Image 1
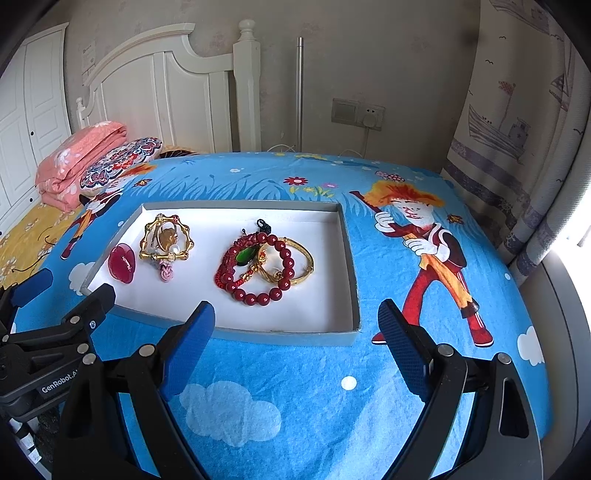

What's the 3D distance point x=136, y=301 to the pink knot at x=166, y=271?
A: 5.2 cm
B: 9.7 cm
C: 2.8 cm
A
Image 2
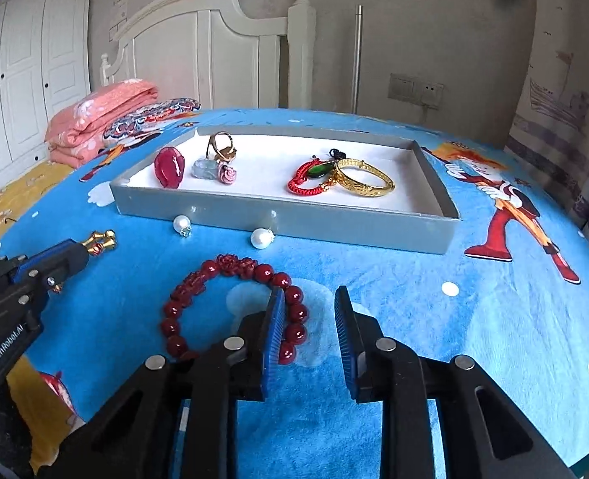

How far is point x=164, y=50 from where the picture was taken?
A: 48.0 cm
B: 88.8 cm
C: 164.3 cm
B
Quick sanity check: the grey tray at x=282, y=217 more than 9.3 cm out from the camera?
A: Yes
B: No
A
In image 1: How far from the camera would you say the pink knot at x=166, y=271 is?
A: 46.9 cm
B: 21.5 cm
B
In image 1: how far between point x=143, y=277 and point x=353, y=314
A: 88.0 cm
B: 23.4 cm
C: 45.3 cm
B
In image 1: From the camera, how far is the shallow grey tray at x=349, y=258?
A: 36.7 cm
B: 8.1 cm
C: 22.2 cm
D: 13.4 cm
C
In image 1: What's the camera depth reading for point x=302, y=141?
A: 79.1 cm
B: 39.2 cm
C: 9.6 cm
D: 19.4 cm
A
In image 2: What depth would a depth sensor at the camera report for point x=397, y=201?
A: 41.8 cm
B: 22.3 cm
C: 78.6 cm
B
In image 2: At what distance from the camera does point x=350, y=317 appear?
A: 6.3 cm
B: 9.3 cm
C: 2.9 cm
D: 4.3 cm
B
